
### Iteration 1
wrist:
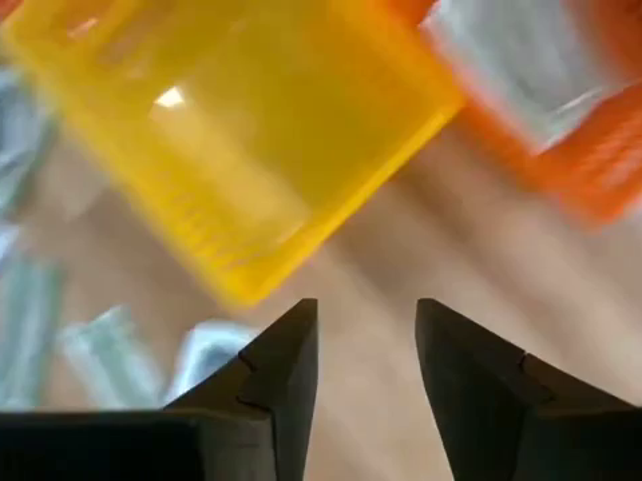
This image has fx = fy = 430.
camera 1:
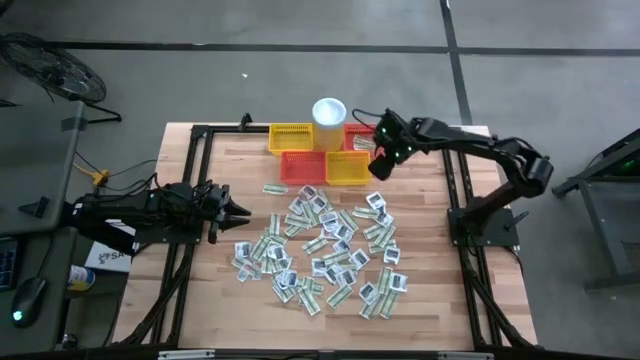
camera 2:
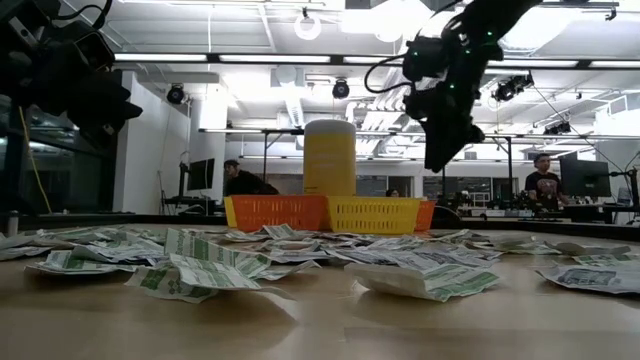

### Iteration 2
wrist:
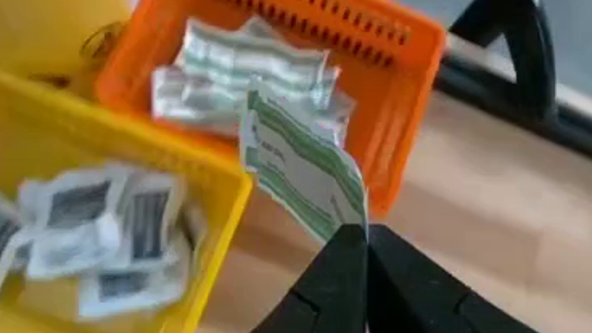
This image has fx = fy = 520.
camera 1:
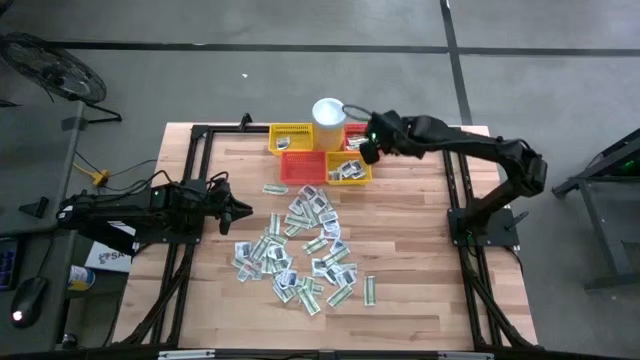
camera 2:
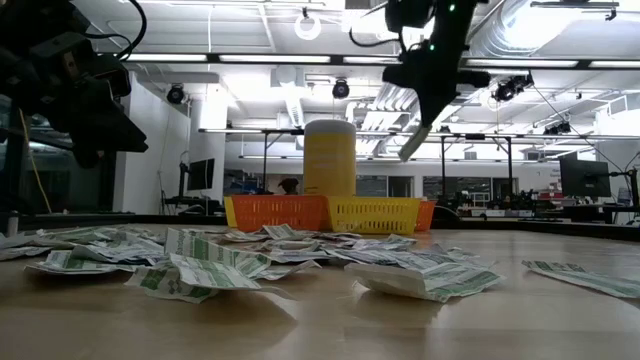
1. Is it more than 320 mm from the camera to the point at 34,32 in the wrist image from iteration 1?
No.
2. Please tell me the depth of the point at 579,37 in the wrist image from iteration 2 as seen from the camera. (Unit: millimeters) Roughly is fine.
1380 mm.
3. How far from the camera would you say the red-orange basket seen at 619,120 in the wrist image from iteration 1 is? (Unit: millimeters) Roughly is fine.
193 mm.
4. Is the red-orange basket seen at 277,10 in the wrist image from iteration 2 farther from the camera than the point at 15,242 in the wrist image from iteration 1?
Yes.
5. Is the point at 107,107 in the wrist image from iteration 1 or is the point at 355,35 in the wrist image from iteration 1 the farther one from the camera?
The point at 107,107 in the wrist image from iteration 1.
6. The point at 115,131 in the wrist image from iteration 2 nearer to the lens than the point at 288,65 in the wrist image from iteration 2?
Yes.
